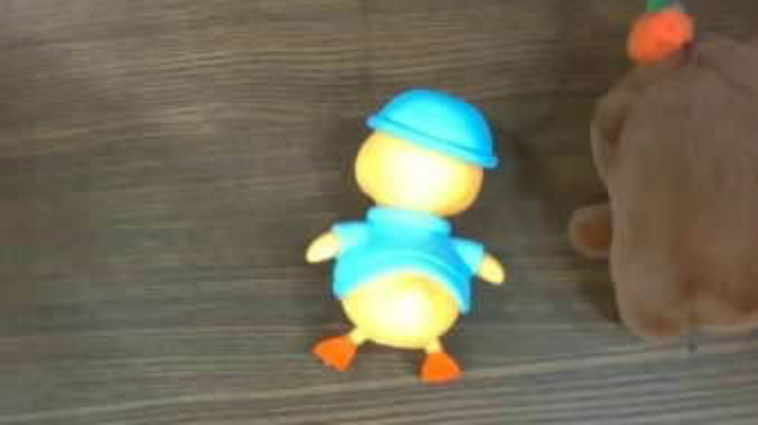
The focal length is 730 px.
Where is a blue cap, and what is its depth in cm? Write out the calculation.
Pixel: (432, 119)
Opposite edges: (388, 104), (491, 140)
Apparent size = sqrt((491 - 388)**2 + (140 - 104)**2) = 109 px
Actual size ~ 4.3 cm
Distance = focal length * actual size / apparent size = 730 * 4.3 / 109 = 28.8 cm
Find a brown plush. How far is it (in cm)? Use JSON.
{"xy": [741, 229], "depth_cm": 24.2}
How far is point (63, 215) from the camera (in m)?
0.33
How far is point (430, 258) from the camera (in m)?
0.28
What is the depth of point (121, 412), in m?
0.32
